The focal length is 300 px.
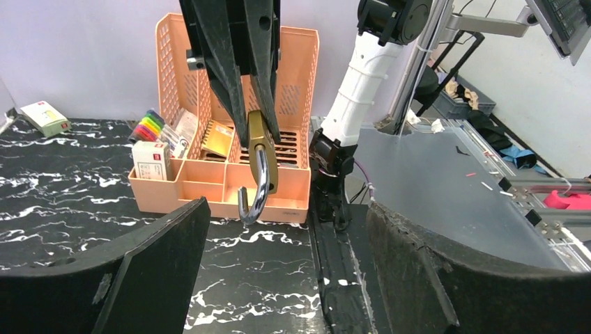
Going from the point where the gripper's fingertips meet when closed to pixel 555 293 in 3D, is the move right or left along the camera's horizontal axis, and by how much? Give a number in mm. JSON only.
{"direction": "right", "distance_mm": 43}

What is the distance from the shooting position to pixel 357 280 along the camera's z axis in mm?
524

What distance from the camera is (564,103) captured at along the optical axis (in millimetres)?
2023

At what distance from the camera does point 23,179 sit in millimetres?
608

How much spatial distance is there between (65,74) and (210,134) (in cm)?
40.2

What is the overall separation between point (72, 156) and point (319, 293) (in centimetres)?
61.3

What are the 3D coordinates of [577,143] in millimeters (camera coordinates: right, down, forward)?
(1900, -174, 1968)

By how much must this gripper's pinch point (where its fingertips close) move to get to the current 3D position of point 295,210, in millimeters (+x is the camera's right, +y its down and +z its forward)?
(14, 60, 429)

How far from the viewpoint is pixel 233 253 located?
1.753 feet

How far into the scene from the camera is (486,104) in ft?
8.16

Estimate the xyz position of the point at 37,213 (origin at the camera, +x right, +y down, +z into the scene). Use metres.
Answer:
(-0.467, 0.081, 0.549)

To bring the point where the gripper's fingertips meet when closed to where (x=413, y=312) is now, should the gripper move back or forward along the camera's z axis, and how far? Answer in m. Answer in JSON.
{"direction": "back", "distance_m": 0.060}

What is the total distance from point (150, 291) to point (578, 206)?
0.99 metres

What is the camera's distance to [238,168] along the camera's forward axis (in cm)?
58.2

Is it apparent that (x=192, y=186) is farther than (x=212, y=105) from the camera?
No

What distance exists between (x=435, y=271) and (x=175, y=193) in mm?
533

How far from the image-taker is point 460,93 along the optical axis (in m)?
2.54

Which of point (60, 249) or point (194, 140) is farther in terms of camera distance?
point (194, 140)

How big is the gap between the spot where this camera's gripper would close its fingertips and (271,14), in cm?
13.1

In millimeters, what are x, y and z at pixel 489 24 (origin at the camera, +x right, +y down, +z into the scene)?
(487, -356, 726)

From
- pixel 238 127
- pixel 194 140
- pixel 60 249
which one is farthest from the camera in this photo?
pixel 194 140

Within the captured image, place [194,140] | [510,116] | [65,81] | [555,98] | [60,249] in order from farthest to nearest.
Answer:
1. [510,116]
2. [555,98]
3. [65,81]
4. [194,140]
5. [60,249]

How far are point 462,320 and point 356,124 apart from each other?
1.663 feet

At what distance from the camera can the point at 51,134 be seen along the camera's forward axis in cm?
71.6

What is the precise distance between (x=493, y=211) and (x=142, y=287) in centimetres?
80.0

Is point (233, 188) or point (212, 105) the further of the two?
point (212, 105)

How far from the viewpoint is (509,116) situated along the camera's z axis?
242.1 centimetres
